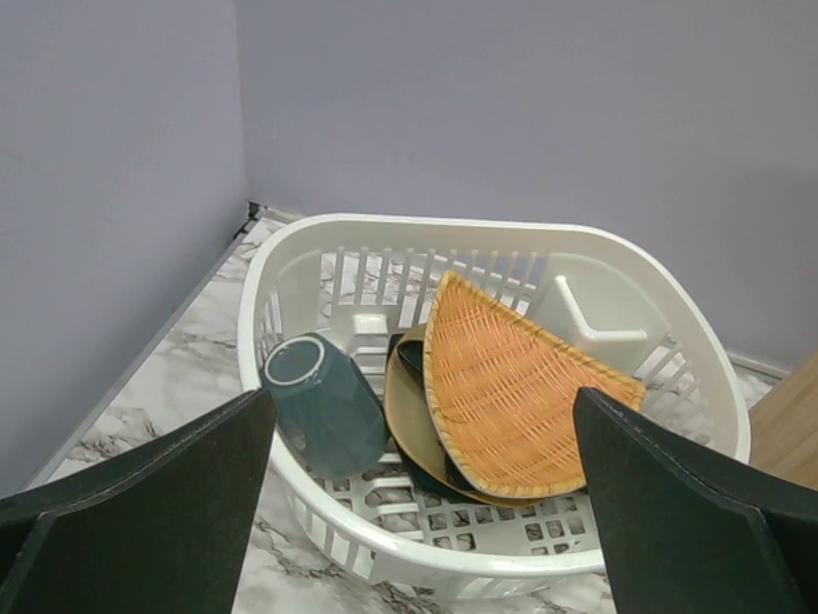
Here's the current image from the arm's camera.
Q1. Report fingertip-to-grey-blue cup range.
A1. Estimated at 272 millimeters.

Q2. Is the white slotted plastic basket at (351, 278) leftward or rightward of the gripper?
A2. For the white slotted plastic basket, it's left.

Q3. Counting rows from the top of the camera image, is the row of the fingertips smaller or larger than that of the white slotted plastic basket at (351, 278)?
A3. The row number is larger for the fingertips.

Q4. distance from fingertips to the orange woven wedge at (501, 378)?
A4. I'd put it at 377 millimeters.

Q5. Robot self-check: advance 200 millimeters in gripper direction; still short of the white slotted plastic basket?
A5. yes

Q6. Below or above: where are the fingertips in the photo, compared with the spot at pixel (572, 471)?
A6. In the photo, the fingertips are above the spot at pixel (572, 471).

